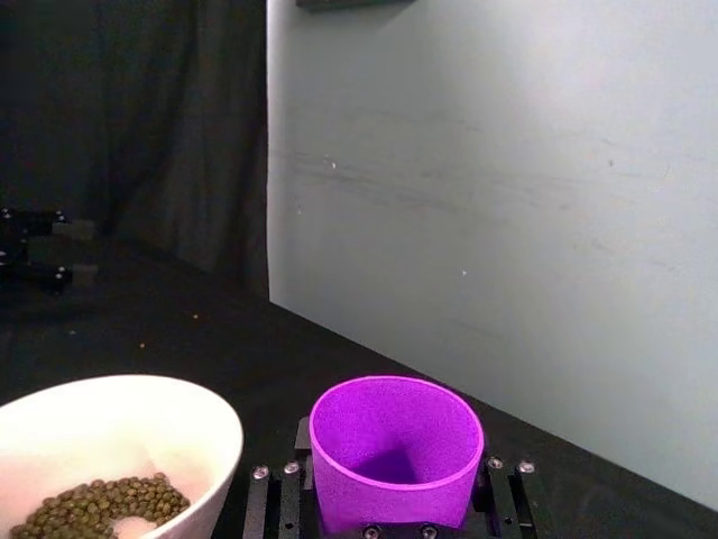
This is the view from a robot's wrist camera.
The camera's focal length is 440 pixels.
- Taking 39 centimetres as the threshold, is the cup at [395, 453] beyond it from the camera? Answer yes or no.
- No.
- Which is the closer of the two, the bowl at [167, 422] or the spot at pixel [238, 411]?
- The bowl at [167, 422].
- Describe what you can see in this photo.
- A black gripper holds an empty purple cup above a dark surface, next to a white bowl with small greenish-brown beans or grains in it. A dark curtain hangs at the back left, and a scuffed pale grey wall or panel fills the right side. Part of another black mechanical device shows at the left edge.
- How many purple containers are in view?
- There is one purple container.
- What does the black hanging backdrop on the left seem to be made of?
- Dark fabric
